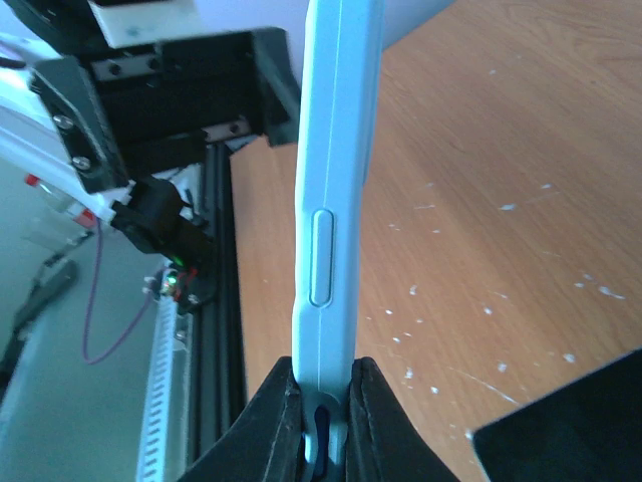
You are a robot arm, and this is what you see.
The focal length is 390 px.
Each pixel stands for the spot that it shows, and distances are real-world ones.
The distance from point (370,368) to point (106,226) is 942 millimeters.
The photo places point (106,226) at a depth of 880 millimeters.
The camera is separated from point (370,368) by 79 millimeters.
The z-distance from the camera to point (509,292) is 330 millimeters.
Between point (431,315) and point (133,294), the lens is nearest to point (431,315).
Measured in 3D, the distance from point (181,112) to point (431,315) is 265 millimeters.
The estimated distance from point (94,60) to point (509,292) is 332 millimeters.
